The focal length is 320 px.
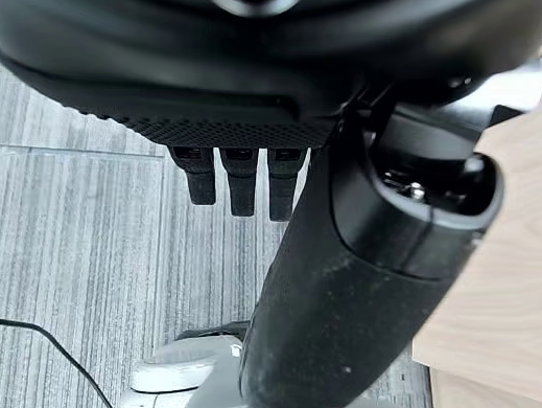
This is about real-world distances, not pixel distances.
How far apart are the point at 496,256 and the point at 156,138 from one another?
0.565 m

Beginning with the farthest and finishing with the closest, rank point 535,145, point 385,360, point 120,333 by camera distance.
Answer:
point 120,333, point 535,145, point 385,360

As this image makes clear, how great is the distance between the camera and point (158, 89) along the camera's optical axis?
0.054 metres

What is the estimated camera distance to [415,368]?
62.2 centimetres

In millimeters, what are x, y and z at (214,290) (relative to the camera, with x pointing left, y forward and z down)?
(102, 580, 156)

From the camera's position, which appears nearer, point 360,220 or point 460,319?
point 360,220

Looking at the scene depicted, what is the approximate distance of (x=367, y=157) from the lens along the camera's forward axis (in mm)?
55

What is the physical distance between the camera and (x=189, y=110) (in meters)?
0.060

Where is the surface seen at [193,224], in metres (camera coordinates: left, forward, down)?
(0.145, 0.598, 0.038)

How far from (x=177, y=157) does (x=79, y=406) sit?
56.1 centimetres

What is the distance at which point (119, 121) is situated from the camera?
72 mm

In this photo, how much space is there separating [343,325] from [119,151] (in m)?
0.628

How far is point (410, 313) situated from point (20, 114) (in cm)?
73.5

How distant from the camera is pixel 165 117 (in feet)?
0.217

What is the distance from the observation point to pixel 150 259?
0.571 meters

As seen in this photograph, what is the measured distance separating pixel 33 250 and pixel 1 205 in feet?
0.317

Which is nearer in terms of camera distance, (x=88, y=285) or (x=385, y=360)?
(x=385, y=360)

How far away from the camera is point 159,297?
0.560 meters

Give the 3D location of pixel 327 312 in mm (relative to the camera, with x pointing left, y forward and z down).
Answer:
(-12, 66, 22)

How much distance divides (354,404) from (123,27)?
0.476 ft

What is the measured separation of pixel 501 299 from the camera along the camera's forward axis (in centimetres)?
47.8

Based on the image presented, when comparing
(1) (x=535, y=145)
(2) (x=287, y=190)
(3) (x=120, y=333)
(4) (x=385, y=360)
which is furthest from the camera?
(3) (x=120, y=333)

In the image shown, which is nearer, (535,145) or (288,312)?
(288,312)
